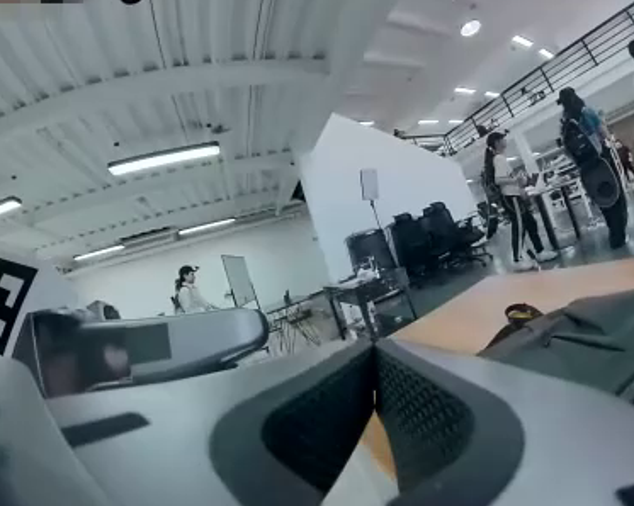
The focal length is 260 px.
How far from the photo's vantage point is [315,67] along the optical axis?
2086 millimetres

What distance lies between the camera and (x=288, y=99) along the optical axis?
2667mm

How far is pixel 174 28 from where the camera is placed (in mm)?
1420

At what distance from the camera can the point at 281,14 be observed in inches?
60.20

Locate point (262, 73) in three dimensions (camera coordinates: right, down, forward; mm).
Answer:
(-546, -1544, 1970)

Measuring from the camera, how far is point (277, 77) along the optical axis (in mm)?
2053

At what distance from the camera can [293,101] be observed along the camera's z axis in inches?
106.99

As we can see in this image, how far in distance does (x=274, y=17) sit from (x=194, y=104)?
50.01 inches

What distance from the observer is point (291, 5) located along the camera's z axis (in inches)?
57.47

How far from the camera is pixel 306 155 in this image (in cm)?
386.3

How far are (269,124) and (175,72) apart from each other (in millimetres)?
1452

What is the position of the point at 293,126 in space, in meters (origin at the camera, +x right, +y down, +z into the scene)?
(-0.374, -1.700, 3.275)

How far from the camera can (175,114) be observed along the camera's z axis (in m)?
2.459

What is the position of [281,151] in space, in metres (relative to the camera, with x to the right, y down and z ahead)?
(-0.606, -1.582, 3.929)
